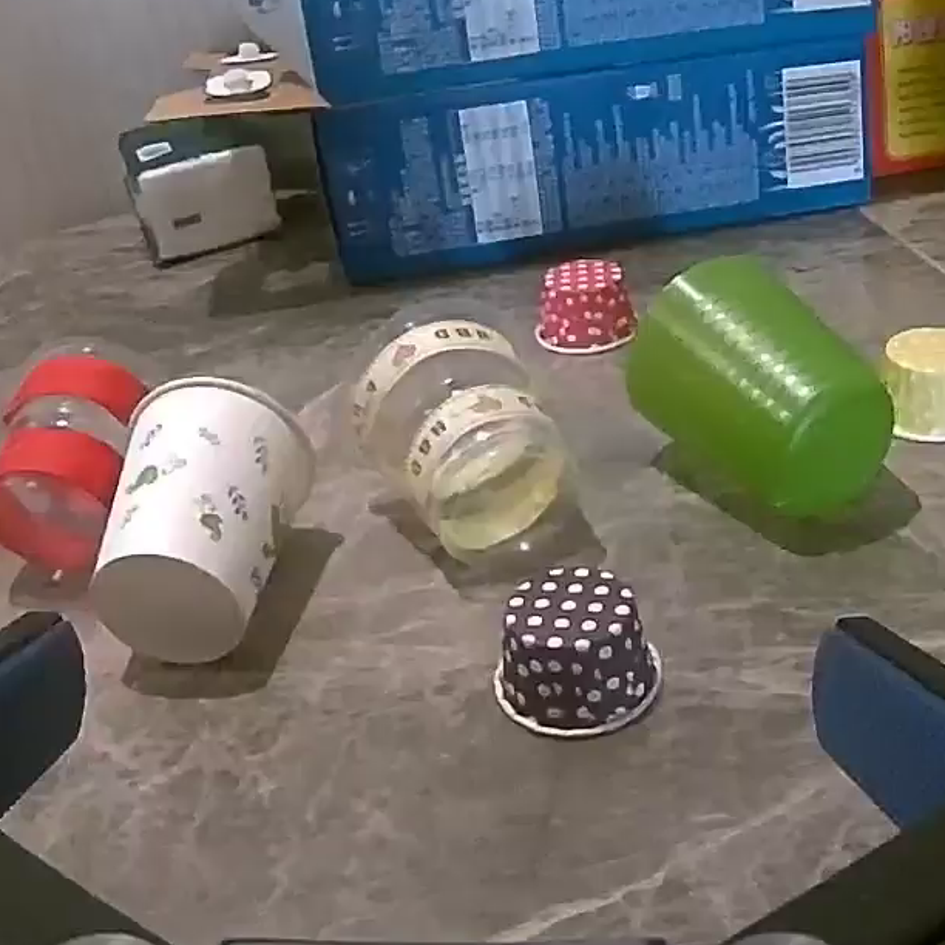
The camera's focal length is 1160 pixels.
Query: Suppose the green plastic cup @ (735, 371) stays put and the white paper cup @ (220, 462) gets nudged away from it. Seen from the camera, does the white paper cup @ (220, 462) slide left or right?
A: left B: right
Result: A
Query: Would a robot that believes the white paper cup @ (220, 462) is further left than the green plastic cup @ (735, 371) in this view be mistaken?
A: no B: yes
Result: A
